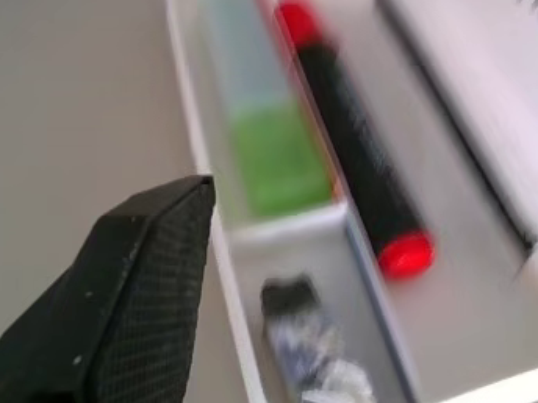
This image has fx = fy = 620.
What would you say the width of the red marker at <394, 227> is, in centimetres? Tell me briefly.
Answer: A grasp on the red marker at <394, 227> requires a jaw opening of about 1.5 cm.
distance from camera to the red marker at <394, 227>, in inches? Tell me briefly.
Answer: The red marker at <394, 227> has a depth from the camera of 6.8 in.
